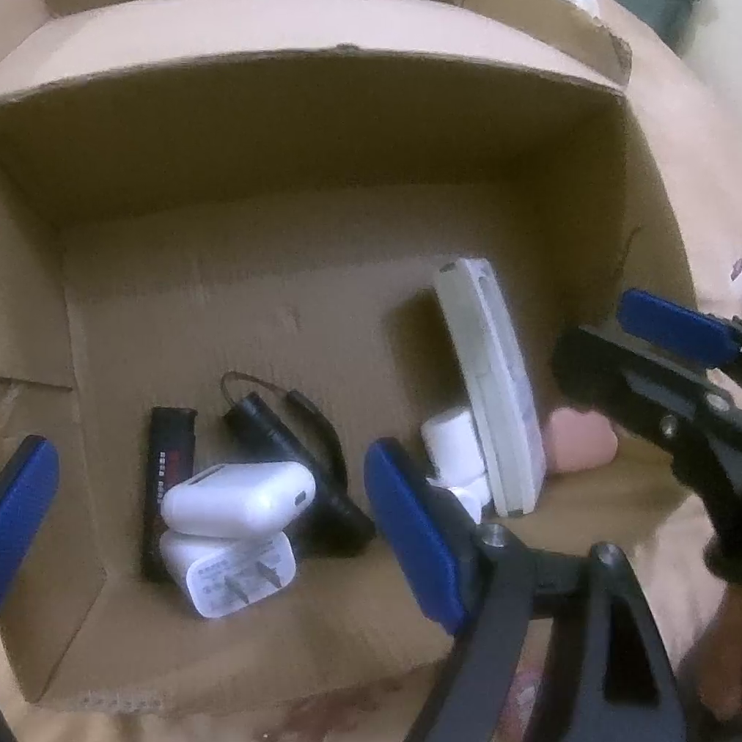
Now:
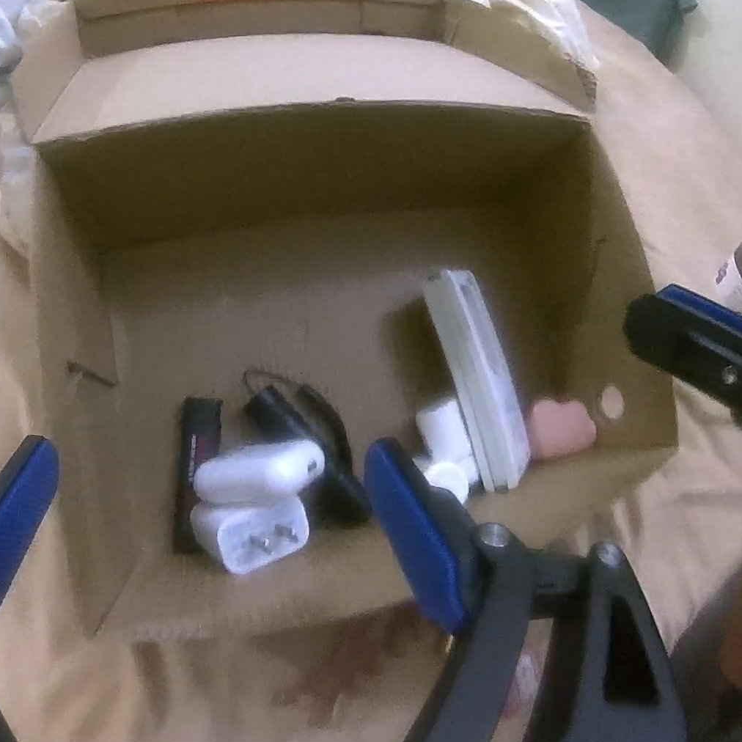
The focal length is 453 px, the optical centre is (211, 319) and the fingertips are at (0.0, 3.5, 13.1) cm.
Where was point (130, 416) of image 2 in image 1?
[89, 426]
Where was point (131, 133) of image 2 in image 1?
[74, 90]
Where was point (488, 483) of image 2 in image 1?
[501, 506]
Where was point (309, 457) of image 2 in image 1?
[296, 488]
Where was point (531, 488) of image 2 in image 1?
[547, 511]
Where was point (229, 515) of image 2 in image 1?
[202, 551]
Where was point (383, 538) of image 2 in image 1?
[379, 557]
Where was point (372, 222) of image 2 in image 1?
[374, 199]
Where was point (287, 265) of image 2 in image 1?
[274, 249]
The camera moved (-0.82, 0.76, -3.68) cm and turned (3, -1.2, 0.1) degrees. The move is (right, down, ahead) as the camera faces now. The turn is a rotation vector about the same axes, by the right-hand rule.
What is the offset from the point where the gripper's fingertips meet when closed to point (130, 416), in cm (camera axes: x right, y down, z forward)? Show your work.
Match in image 1: (89, 426)
Lens distortion: small
Without the rotation = (89, 426) rotated by (-3, 1.2, -0.1) degrees = (98, 451)
Disparity in y = 451 - 416 = 35 px
Pixels from centre = 451 - 319 = 132 px
Depth = (focal length * move down - pixels from centre * move ahead) / disparity = (453 * 0.76 - 132 * (-3.68)) / 35 = (344.28 - (-485.76)) / 35 = 830.04 / 35 = 23.7 cm
Right of the camera = (x - centre x) * depth / focal length = (130 - 211) * 23.7 / 453 = -4.2 cm
Down from the camera = (y - centre y) * depth / focal length = (416 - 319) * 23.7 / 453 = 5.1 cm
From the fingertips = (right, down, depth) - fingertips = (-4.2, 5.1, 23.7) - (0.0, 3.5, 13.1) = (-4.2, 1.6, 10.6) cm
Between the fingers? no
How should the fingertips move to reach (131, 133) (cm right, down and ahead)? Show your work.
Match in image 1: (74, 90)
Lens distortion: too large to triangulate
Depth ≈ 15.8 cm
Right of the camera ≈ -3.0 cm
Down from the camera ≈ -7.0 cm
From the fingertips = (right, down, depth) - fingertips = (-3.0, -7.0, 15.8) - (0.0, 3.5, 13.1) = (-3.0, -10.5, 2.7) cm
Between the fingers? no
